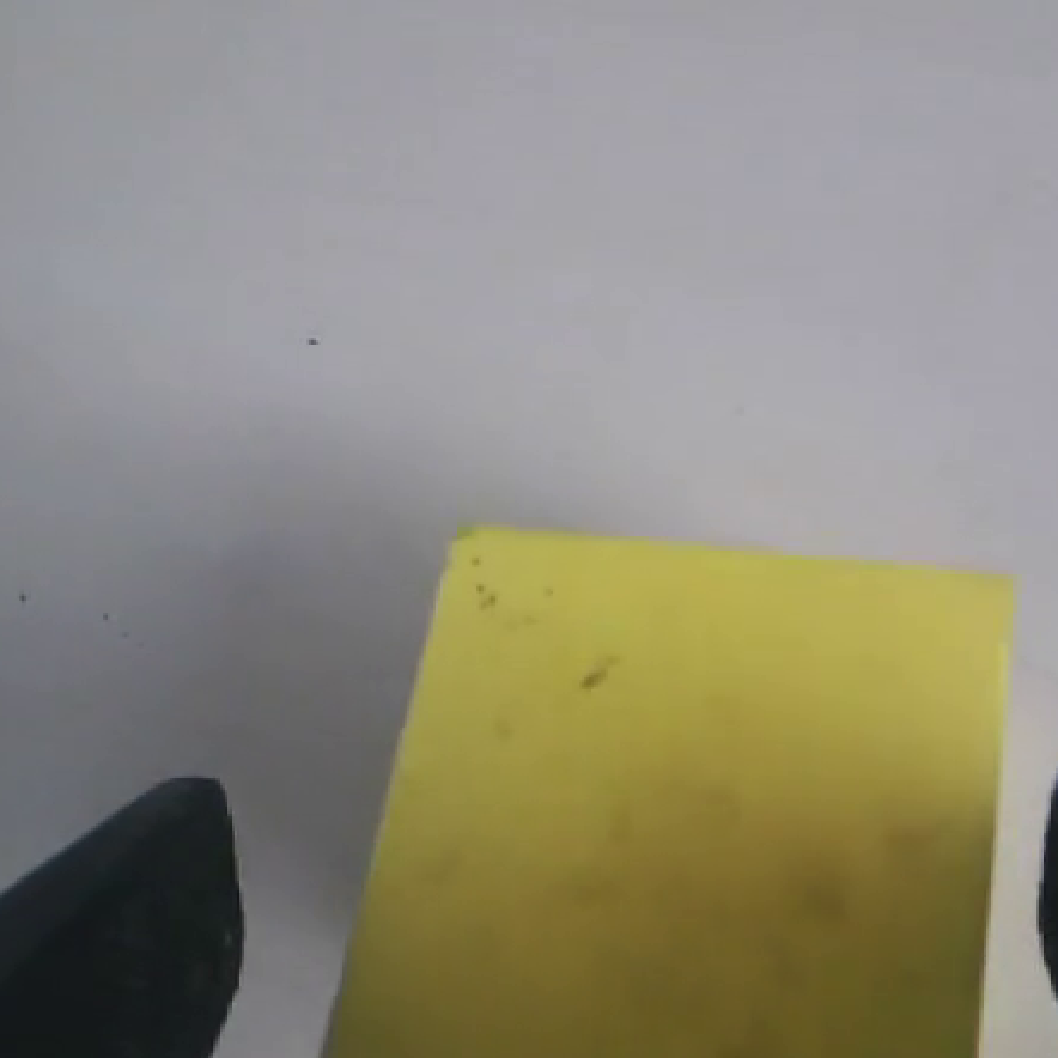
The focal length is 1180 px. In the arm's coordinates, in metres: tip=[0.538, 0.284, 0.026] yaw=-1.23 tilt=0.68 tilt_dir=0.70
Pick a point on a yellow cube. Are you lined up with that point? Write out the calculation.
Yellow cube: pixel (673, 915)
Spot straight below the gripper: (641, 860)
Error right in the picture ≈ 0.005 m
Error up in the picture ≈ -0.005 m
Picture right, in the arm's axes = (cos(yaw), sin(yaw)) = (cos(-1.23), sin(-1.23)) = (0.334, -0.942)
Picture up, in the arm's axes = (-sin(yaw), cos(yaw)) = (0.942, 0.334)
Move = error right · picture right + error up · picture up = 0.005 · (0.334, -0.942) + (-0.005) · (0.942, 0.334) = (-0.003, -0.006) m
New position = tip + move = (0.538, 0.284) + (-0.003, -0.006) = (0.535, 0.278) m
Distance to move = √((-0.003)² + (-0.006)²) = 0.007 m
Lined up (within 0.02 m)? 0.007 < 0.02, so yes
